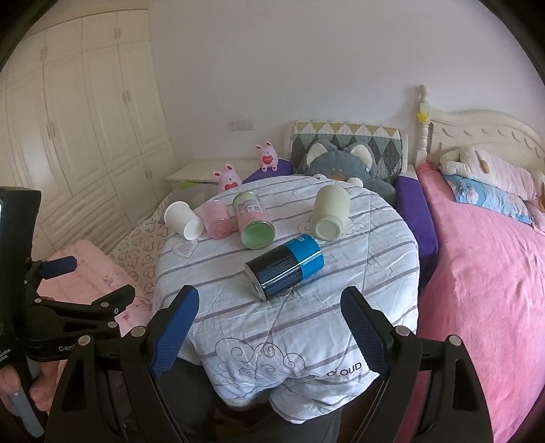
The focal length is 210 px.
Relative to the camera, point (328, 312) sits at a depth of 0.272 m.
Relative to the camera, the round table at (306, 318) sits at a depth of 0.271 m.
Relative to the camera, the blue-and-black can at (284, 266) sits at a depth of 0.291 m.
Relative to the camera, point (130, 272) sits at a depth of 1.038 m.
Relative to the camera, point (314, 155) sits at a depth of 1.076 m.
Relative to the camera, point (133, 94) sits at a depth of 1.360 m.
